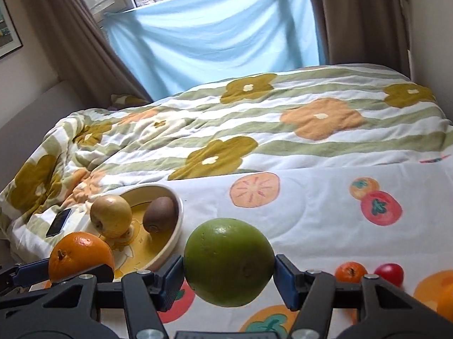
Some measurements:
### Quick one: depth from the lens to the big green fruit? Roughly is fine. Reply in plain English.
Maybe 118 millimeters.

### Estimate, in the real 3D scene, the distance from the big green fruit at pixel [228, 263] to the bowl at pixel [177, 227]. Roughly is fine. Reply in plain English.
About 242 millimeters, straight-line.

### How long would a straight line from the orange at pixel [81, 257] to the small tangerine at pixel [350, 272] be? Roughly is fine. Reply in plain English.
roughly 247 millimeters

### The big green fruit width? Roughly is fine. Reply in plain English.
Maybe 45 millimeters.

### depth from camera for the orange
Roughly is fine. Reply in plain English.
Roughly 179 millimeters.

